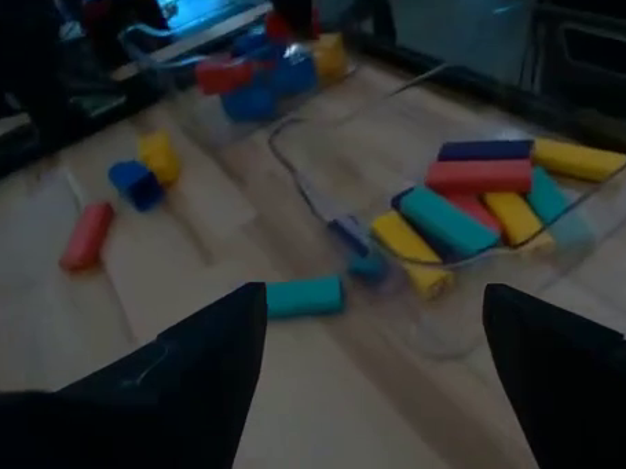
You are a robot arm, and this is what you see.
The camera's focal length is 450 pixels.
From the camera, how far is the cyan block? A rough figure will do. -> 31 centimeters.
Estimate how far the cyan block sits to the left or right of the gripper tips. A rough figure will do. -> Left 3 centimeters.
